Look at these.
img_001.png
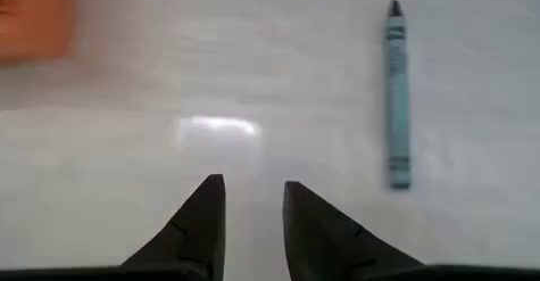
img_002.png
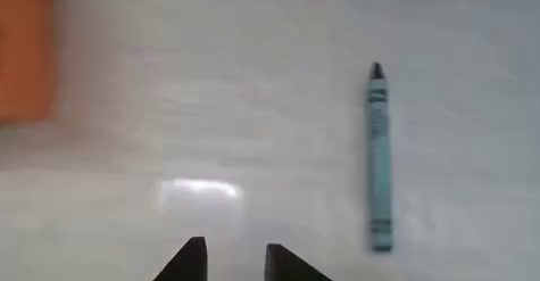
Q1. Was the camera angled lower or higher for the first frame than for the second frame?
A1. lower

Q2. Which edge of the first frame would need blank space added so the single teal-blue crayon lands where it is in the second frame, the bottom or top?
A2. top

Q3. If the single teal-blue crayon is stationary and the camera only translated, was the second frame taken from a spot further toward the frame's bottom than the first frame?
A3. no

